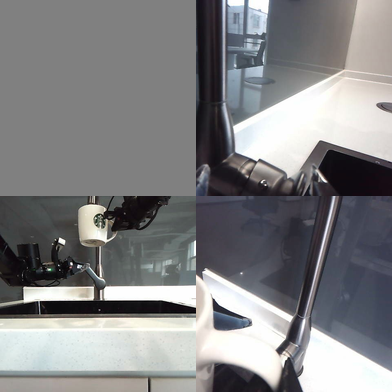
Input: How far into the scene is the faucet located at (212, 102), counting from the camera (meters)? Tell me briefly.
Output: Around 0.160 meters.
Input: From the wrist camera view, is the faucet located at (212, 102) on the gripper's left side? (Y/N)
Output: Y
